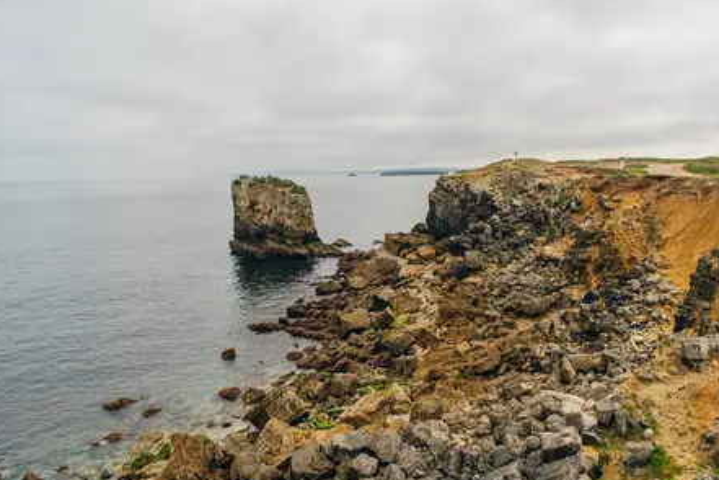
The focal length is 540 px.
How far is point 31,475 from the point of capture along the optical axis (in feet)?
99.3

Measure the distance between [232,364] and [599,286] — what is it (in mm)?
30317

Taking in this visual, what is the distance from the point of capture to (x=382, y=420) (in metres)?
27.8

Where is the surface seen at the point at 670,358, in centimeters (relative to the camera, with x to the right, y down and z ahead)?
(1328, 505, 2247)

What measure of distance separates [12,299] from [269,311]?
32.6 meters

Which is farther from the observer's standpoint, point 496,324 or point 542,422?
point 496,324

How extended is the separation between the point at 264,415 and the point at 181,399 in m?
9.49

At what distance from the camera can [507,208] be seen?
63205 mm

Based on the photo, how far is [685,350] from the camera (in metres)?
21.6

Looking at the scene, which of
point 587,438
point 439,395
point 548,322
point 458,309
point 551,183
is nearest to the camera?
point 587,438

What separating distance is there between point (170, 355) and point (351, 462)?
32670 millimetres

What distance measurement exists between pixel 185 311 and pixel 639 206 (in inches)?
1905

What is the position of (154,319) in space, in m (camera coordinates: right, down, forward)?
(-22.02, 8.53, 58.51)

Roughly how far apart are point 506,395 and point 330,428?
8.89 meters

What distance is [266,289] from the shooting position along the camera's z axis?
232ft

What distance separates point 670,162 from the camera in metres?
69.6

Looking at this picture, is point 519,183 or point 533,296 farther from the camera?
point 519,183

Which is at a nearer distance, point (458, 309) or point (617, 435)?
point (617, 435)

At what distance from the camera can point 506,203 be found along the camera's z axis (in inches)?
2527

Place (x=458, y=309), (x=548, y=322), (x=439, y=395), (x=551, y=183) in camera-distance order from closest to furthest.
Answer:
(x=439, y=395)
(x=548, y=322)
(x=458, y=309)
(x=551, y=183)

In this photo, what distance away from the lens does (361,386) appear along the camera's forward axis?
122ft

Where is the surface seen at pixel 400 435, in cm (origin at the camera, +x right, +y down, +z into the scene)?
(164, 780, 2142)

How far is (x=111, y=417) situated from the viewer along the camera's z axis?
37273 millimetres
